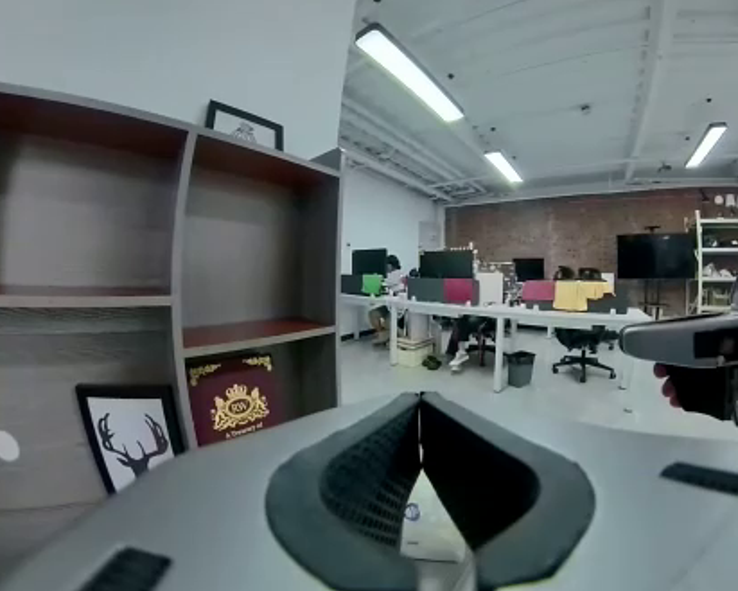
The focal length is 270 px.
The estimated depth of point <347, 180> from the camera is 3.76 meters.
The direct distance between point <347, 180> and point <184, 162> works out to 3.79 meters.
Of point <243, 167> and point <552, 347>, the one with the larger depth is point <552, 347>.
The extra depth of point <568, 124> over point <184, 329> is 1.79 meters.
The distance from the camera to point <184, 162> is 0.28 meters.
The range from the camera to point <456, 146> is 3.14 meters.
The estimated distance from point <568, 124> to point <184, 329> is 3.67 meters.
